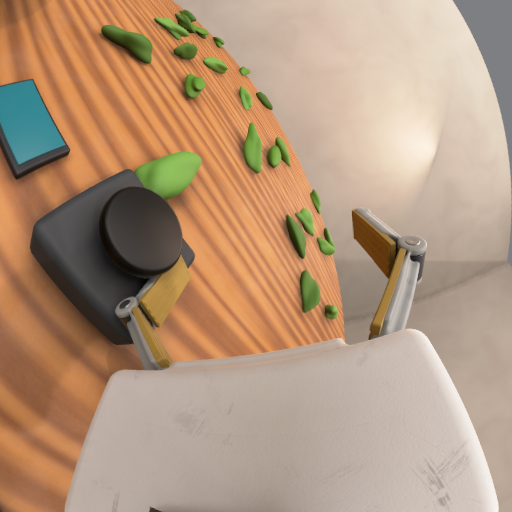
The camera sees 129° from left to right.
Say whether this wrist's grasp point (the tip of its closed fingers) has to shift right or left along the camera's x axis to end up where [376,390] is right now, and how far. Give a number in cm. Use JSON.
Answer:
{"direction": "right", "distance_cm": 1.9}

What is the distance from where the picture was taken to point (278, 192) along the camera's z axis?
2.159 ft

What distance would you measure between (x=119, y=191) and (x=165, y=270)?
61 mm

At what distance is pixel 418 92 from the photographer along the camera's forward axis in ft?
3.496

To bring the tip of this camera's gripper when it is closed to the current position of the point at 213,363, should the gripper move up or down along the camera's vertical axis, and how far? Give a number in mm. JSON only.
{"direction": "down", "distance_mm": 40}

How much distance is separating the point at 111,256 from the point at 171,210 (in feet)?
0.203

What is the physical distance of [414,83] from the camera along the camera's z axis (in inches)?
40.77

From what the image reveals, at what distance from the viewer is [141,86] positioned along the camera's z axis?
269 mm

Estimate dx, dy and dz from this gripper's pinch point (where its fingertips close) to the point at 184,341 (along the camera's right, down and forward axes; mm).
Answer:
(-80, 97, 44)

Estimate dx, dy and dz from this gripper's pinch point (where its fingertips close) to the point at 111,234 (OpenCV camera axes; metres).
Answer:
(-0.089, -0.004, -0.059)

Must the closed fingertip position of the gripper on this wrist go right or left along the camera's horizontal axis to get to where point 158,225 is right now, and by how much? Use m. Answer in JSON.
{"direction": "left", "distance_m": 0.073}

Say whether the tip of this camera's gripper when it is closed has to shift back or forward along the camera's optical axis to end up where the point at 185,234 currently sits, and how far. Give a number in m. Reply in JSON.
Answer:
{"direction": "forward", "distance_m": 0.101}

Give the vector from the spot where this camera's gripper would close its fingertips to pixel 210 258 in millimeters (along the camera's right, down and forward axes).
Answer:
(-66, 12, 127)

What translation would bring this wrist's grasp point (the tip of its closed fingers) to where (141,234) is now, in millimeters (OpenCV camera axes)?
(-79, -5, -40)

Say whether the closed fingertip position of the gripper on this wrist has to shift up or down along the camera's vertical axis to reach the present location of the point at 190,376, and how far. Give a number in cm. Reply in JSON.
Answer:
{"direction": "down", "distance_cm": 4.0}

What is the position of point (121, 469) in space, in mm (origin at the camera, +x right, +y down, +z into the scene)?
(-31, 48, 29)

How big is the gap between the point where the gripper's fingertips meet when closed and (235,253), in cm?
18.7

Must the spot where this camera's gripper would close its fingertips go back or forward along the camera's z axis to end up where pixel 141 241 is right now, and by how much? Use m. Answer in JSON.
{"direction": "back", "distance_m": 0.041}

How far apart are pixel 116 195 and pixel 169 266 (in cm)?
5.9

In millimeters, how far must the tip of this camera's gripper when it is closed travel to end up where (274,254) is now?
309
